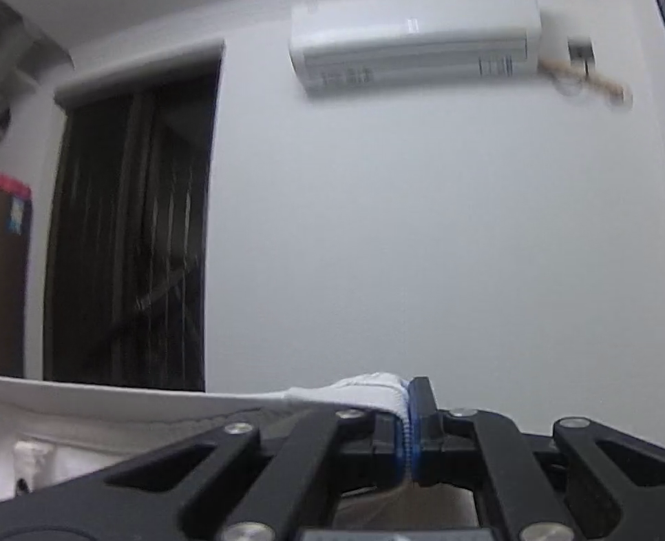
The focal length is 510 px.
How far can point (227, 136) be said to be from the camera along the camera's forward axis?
6.062ft

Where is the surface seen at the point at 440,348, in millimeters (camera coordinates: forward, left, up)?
(1493, -321, -232)

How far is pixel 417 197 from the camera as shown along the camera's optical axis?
5.272ft

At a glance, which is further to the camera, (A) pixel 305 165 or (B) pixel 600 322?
(A) pixel 305 165

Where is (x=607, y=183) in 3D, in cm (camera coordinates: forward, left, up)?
(144.6, -86.5, 28.2)

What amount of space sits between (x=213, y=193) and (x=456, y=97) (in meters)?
0.92

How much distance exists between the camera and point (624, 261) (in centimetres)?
138.5

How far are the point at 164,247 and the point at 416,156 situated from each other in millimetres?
993

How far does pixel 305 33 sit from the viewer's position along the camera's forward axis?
1631mm

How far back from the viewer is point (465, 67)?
5.343 feet

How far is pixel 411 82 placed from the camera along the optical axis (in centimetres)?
169.9

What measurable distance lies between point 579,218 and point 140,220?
1613mm

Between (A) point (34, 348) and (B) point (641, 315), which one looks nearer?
(B) point (641, 315)

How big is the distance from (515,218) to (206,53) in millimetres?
1379

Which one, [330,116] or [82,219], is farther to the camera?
[82,219]

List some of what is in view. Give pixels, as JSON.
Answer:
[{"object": "white shirt", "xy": [129, 402]}]

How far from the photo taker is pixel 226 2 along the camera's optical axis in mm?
1877

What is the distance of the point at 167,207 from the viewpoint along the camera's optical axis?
6.321ft
